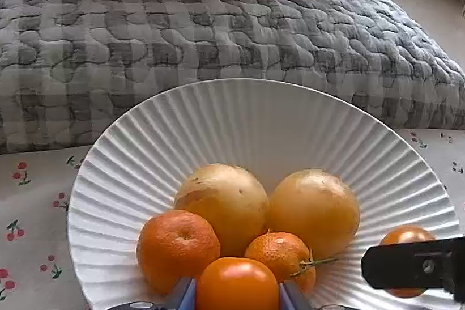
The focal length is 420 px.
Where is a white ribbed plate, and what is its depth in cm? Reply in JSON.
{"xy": [276, 129], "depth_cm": 27.2}
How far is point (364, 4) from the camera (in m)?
0.361
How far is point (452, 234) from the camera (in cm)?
21.6
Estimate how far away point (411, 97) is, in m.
0.333
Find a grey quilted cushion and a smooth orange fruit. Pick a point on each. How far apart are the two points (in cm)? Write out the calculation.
Grey quilted cushion: at (33, 63), depth ≈ 23.9 cm
Smooth orange fruit: at (285, 254), depth ≈ 19.4 cm
Difference across the image ≈ 18.8 cm
Depth difference = 23.9 - 19.4 = 4.5 cm
Total distance = sqrt(difference across the image^2 + depth difference^2) = sqrt(18.8^2 + 4.5^2) = 19.3 cm
